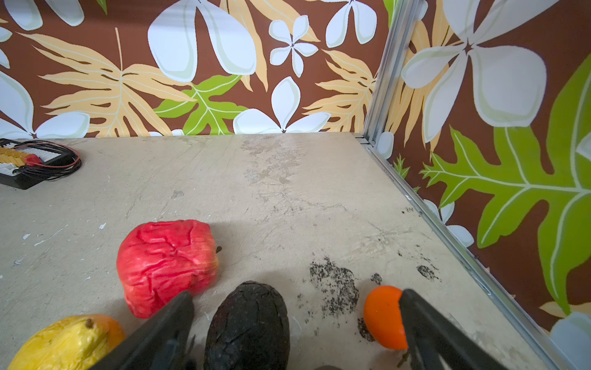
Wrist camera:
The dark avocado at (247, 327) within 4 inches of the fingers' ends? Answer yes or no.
Yes
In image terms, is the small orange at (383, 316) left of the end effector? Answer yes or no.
No
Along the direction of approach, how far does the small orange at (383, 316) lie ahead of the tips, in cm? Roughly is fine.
4 centimetres
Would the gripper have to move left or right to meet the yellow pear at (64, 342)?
Left
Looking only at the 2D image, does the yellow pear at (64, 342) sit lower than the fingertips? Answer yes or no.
Yes
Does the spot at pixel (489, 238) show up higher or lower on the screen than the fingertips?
Higher
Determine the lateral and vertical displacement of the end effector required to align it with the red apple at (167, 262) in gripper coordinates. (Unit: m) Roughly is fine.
0.09 metres left, 0.03 metres down
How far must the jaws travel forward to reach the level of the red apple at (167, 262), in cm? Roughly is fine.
5 centimetres
